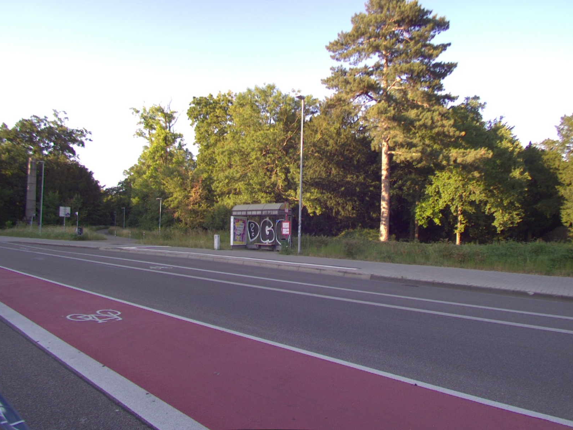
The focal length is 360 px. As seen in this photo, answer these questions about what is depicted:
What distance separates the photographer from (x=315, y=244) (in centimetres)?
2173

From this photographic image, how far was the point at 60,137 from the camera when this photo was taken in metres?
60.0

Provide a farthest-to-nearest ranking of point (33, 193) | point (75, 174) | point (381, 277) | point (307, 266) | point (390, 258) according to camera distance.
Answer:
point (75, 174), point (33, 193), point (390, 258), point (307, 266), point (381, 277)

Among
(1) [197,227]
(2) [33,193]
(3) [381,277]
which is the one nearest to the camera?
(3) [381,277]

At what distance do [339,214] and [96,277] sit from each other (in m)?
37.8

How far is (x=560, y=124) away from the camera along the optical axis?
40.6m

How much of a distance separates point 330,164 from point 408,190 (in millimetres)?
10993

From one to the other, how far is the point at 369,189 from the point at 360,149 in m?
5.45

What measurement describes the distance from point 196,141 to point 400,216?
110ft

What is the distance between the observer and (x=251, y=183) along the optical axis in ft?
114

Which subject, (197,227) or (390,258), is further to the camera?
(197,227)

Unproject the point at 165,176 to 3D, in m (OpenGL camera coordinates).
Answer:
(-13.41, 4.14, -38.98)

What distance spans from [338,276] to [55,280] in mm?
8740

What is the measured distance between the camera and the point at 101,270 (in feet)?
41.1

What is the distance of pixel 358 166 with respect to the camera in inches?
1907

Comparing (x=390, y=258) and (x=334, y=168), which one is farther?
(x=334, y=168)

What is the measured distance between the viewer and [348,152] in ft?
158

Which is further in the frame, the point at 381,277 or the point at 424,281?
the point at 381,277

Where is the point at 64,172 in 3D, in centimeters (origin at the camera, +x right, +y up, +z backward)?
(-3714, 695, -5820)

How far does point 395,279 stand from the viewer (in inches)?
456

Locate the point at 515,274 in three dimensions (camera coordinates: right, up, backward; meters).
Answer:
(8.19, -2.06, -13.17)

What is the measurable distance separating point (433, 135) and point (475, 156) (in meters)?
11.3

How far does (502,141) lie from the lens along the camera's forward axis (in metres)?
40.5
